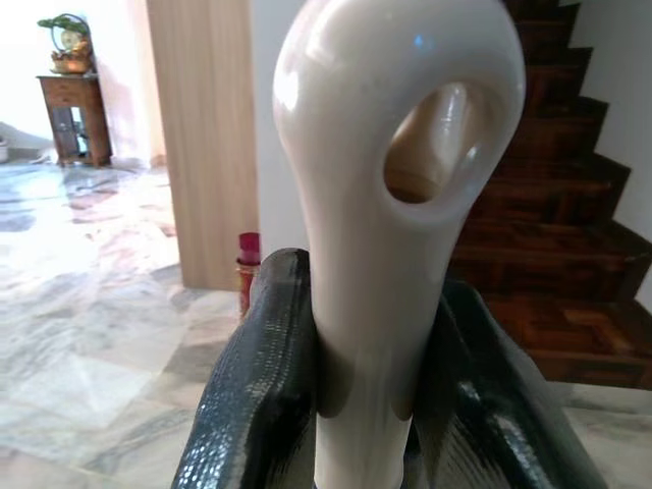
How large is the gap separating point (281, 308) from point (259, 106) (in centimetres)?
89.1

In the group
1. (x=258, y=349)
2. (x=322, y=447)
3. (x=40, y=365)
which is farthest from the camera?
(x=40, y=365)

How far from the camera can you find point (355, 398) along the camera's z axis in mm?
73

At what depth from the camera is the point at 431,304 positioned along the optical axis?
0.066 metres

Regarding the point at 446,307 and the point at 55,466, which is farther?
the point at 55,466

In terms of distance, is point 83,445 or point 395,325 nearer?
point 395,325

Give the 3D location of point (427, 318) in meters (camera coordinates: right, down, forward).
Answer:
(0.016, 0.012, 0.067)

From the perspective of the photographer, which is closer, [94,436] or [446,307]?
[446,307]

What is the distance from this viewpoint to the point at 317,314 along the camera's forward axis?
0.068m

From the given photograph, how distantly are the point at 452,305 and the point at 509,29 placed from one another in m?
0.044

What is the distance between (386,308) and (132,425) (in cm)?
116.7

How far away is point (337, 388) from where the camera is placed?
7.3cm

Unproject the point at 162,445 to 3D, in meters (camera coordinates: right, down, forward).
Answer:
(-0.395, 0.479, 0.977)

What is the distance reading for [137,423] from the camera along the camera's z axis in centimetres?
102.8

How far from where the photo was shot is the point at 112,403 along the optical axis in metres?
1.079

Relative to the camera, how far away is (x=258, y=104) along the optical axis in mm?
891

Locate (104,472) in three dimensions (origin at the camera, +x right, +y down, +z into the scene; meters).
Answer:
(-0.500, 0.509, 0.918)

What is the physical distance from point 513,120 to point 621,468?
1.172m

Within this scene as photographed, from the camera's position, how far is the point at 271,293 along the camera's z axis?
71mm

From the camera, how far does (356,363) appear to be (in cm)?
6.8

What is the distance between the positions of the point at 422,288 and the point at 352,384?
0.022 meters

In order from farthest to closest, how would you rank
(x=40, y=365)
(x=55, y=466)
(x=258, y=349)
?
1. (x=40, y=365)
2. (x=55, y=466)
3. (x=258, y=349)
